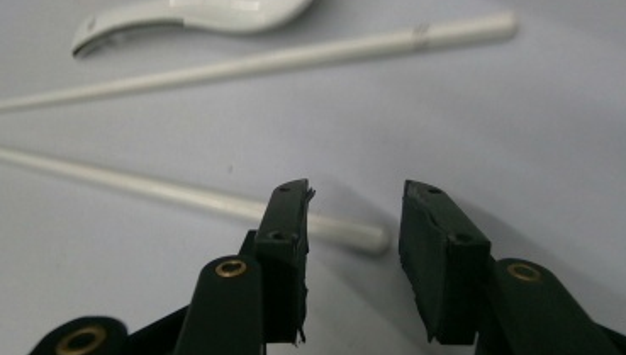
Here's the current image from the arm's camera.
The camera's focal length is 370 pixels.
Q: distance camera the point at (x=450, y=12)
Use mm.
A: approx. 142 mm
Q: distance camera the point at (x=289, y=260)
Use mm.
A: approx. 69 mm
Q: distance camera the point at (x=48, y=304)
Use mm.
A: approx. 138 mm
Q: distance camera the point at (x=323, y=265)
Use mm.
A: approx. 118 mm
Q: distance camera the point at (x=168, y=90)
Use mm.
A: approx. 161 mm
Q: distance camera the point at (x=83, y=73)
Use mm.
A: approx. 179 mm
